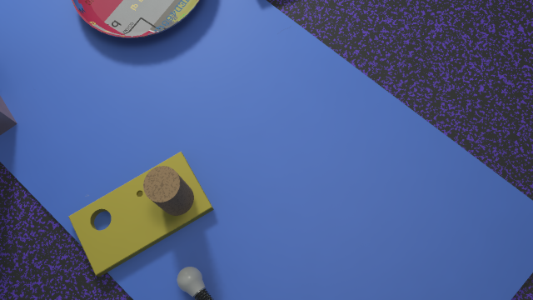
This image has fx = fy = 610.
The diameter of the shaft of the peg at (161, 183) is 0.028 meters.
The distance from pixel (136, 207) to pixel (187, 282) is 0.079 meters.
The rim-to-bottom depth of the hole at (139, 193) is 0.004 meters.
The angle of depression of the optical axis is 71 deg.
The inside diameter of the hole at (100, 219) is 0.018 meters.
